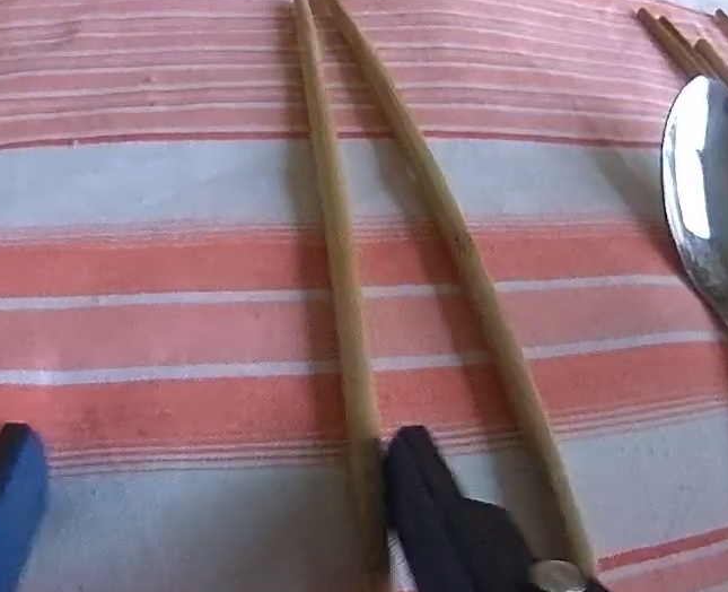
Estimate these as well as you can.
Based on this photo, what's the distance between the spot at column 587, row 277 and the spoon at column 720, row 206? Roughly 0.045 metres
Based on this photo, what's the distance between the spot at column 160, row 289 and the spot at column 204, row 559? Roughly 0.055 metres
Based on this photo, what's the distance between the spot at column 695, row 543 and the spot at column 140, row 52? Roughly 0.179 metres
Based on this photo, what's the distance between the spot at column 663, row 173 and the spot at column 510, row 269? Roughly 0.054 metres
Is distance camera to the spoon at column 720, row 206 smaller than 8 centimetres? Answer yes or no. No
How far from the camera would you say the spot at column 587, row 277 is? Roughly 0.156 metres
